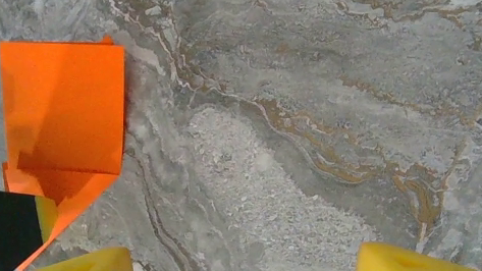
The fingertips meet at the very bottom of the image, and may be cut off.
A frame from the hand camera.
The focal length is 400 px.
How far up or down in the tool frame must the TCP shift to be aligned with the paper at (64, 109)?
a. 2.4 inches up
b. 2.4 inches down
b
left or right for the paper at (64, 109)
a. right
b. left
b
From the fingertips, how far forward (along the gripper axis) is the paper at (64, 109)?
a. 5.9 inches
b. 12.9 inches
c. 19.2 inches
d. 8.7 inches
d
